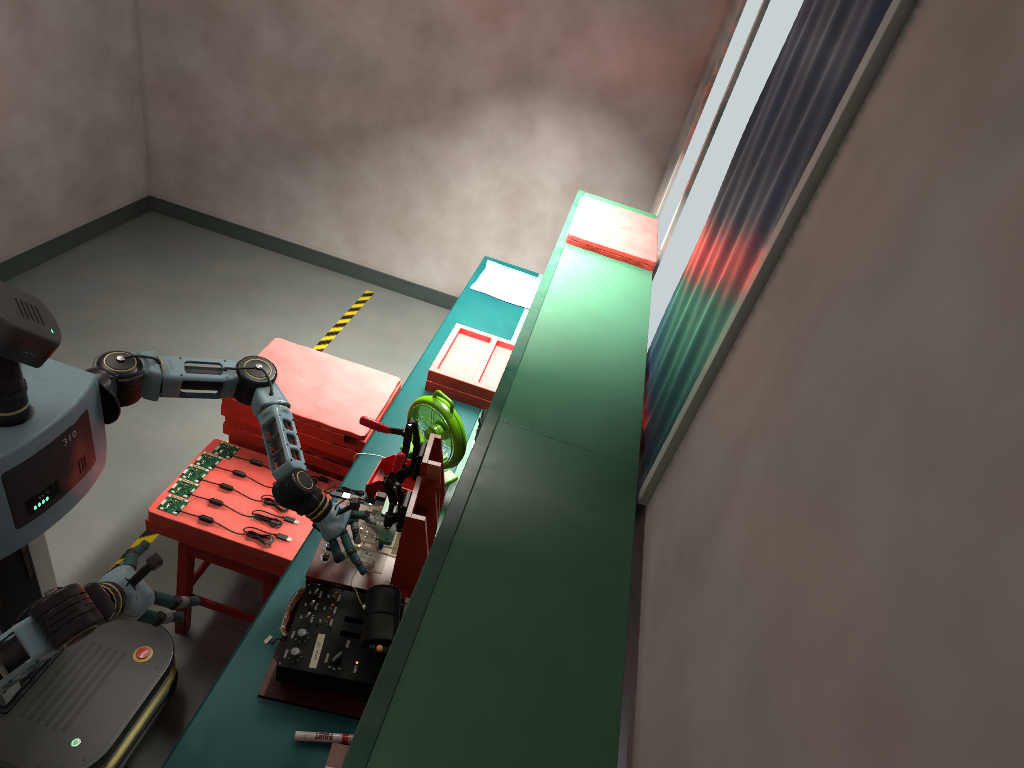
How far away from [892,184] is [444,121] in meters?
3.107

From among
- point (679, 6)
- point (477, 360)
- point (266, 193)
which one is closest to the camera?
point (477, 360)

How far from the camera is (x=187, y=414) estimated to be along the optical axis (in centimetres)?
284.5

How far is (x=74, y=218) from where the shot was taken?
357.0cm

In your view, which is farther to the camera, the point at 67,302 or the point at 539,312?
the point at 67,302

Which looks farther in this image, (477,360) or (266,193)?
(266,193)

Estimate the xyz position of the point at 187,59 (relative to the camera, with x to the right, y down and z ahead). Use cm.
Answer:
(-178.2, -178.2, 359.1)

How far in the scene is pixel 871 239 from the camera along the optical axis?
72.6cm

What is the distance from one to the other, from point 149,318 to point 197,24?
62.98 inches

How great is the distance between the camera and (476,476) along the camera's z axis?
4.209 feet

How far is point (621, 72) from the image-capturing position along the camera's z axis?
3.186 meters

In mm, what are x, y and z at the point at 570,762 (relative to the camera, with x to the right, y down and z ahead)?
(80, 516, 892)

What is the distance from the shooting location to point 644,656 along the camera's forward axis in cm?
103.9

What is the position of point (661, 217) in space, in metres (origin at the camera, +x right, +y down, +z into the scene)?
(0.647, -0.720, 2.828)

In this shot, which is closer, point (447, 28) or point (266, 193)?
point (447, 28)

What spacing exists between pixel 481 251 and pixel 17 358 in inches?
117.19

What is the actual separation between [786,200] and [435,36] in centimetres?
276.9

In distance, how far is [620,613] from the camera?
3.640 feet

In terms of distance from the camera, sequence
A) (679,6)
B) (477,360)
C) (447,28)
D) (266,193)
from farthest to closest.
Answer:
(266,193) → (447,28) → (679,6) → (477,360)

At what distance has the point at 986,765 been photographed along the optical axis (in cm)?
36.3

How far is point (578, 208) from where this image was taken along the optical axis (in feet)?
8.285

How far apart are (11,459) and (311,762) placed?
747mm

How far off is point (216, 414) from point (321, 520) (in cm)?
172.7
